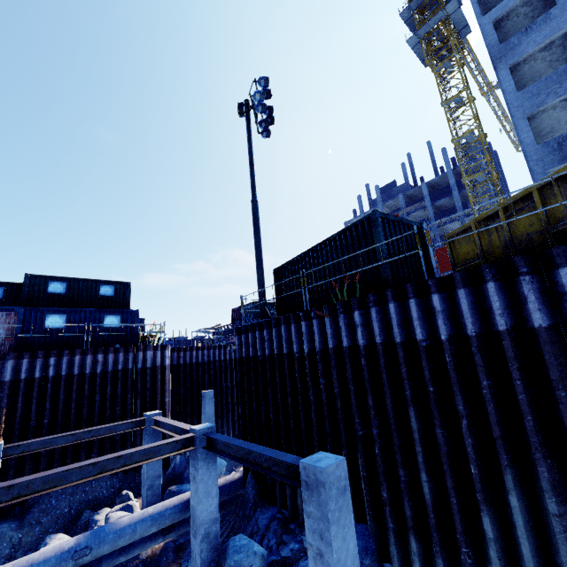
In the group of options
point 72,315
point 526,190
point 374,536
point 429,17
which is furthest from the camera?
point 429,17

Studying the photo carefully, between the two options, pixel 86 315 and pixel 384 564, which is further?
pixel 86 315

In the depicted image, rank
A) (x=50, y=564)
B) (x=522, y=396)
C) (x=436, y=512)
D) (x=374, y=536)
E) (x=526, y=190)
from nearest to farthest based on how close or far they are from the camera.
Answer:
(x=522, y=396), (x=436, y=512), (x=526, y=190), (x=374, y=536), (x=50, y=564)

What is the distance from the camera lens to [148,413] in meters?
12.3

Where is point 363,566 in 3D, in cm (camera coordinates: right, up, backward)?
(177, -623, -624)

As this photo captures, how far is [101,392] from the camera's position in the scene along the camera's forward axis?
49.5ft

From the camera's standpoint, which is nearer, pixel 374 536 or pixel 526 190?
pixel 526 190

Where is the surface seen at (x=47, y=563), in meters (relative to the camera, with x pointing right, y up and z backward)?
(-6.00, -7.12, -7.20)

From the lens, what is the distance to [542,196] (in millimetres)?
5855

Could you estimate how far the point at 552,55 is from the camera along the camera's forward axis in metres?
18.9

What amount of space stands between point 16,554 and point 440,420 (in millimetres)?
15336

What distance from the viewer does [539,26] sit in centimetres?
1769

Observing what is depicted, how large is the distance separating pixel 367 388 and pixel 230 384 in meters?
19.4

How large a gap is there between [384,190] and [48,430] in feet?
210

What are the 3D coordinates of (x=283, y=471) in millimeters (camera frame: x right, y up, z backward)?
(-9, -3925, -5910)

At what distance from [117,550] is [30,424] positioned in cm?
809

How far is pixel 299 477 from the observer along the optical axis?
5562 mm

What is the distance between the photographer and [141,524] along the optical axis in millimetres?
8617

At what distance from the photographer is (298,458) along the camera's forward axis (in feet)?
18.9

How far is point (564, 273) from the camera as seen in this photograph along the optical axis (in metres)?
4.52

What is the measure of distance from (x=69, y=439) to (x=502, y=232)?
15.3 m

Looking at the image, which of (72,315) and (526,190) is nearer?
(526,190)

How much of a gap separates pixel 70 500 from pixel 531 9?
131ft
